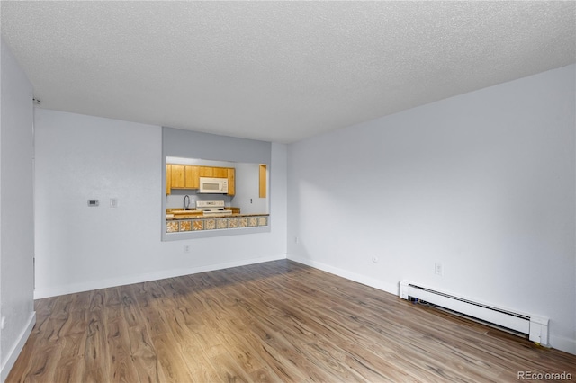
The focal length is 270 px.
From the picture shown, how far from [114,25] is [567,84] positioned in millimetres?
3484

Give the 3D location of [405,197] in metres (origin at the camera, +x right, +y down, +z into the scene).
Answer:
(1.51, 0.08, 3.52)

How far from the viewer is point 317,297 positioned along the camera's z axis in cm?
352

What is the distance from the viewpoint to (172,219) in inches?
173

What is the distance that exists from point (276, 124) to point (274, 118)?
0.32 meters

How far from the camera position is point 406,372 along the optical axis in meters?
2.02

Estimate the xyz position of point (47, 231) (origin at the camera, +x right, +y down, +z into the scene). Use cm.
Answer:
(-308, 51, 349)

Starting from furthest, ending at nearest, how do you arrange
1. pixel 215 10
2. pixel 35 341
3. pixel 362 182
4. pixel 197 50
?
pixel 362 182 > pixel 35 341 > pixel 197 50 > pixel 215 10

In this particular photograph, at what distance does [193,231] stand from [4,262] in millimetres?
2670

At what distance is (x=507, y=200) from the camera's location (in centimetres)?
263

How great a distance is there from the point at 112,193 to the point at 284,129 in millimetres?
2722

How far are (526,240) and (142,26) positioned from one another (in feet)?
11.6

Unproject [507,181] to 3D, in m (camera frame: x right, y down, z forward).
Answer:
(2.11, -0.10, 2.63)

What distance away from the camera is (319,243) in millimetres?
4848

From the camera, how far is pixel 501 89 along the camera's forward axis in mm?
2662

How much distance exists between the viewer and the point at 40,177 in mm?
3467

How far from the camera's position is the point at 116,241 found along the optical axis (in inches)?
154

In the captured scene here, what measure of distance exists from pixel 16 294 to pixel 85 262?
1631mm

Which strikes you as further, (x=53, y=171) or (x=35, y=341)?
(x=53, y=171)

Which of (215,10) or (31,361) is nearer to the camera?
(215,10)

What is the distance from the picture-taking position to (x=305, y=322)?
281 cm

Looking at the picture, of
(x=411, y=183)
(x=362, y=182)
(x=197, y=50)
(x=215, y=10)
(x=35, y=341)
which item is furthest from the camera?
(x=362, y=182)

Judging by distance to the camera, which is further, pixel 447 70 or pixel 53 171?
pixel 53 171
